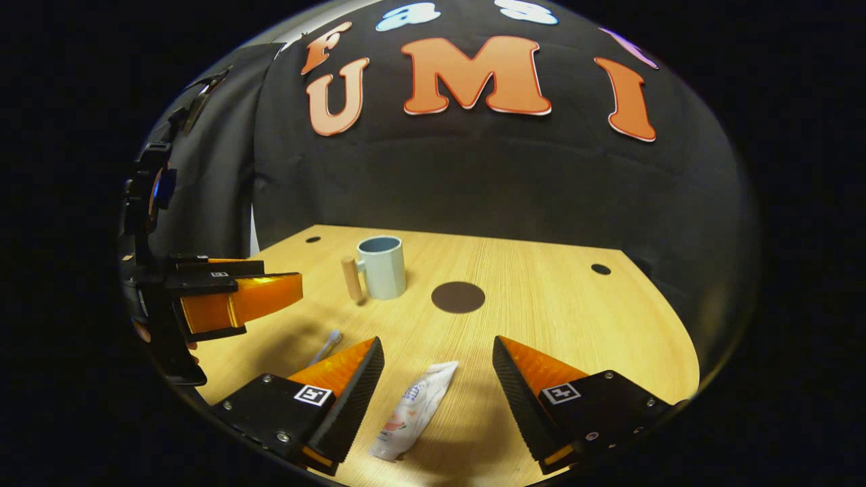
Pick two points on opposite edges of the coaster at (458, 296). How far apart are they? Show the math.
True span ≈ 8.8 cm
Edge pixels: (431, 297), (485, 297)
Span in pixels = 485 - 431 = 54 px
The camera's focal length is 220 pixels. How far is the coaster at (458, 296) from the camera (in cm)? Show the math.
Depth = focal length * true span / span in pixels = 220 * 8.8 / 54 = 35.9 cm
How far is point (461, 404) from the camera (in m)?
0.17
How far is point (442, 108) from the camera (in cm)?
42.5
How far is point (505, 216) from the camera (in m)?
0.54
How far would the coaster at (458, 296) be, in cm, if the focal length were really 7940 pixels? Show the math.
Depth = focal length * true span / span in pixels = 7940 * 8.8 / 54 = 1293.9 cm
